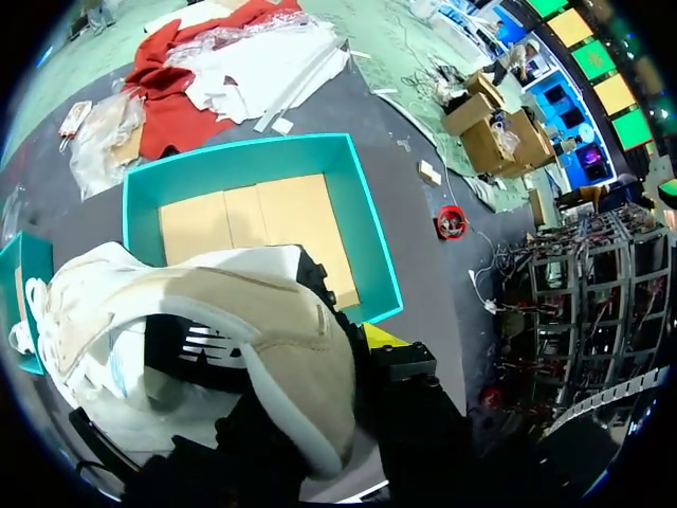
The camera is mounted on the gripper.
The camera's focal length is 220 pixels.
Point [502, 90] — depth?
286.0 cm from the camera.
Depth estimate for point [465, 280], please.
The depth is 168.1 cm.
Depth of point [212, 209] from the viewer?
Estimated at 36.4 cm.
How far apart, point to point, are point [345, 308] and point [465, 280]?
Around 163.6 cm.
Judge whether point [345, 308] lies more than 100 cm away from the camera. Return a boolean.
false
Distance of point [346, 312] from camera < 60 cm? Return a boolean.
true
